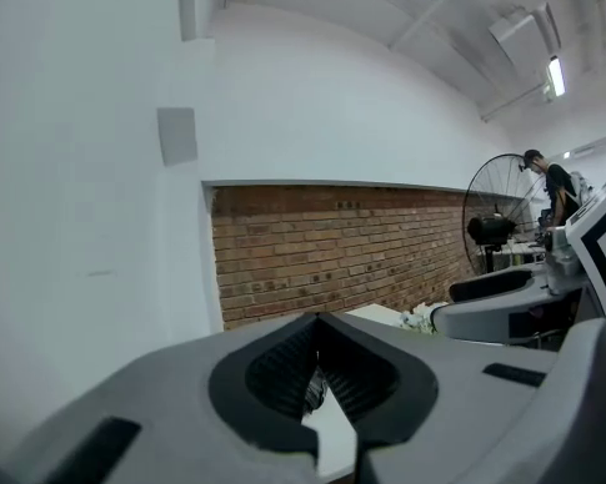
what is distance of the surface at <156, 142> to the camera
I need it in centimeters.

Roughly 56.9 cm.

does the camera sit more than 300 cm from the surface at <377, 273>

No.

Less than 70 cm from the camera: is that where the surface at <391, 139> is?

No.

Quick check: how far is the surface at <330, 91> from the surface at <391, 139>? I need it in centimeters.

My estimate is 54.2 cm.

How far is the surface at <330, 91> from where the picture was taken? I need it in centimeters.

Estimated at 99.6 cm.

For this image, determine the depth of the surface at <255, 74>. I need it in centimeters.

The camera is 84.1 cm from the surface at <255, 74>.

